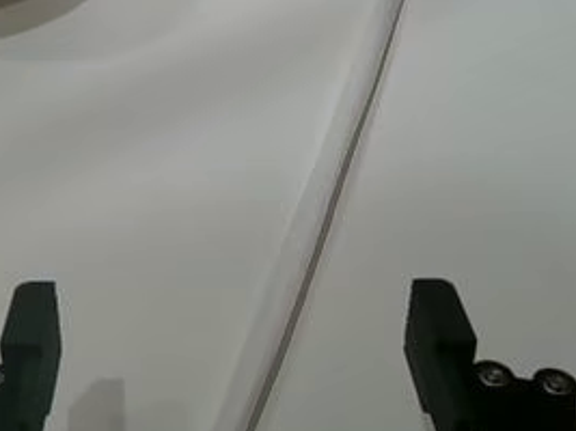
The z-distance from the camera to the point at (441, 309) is one hundred seventy millimetres.
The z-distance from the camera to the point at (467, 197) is two hundred fifty-three millimetres.
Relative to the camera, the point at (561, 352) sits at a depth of two hundred twenty-four millimetres.
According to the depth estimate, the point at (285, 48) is two hundred eighty-seven millimetres from the camera.
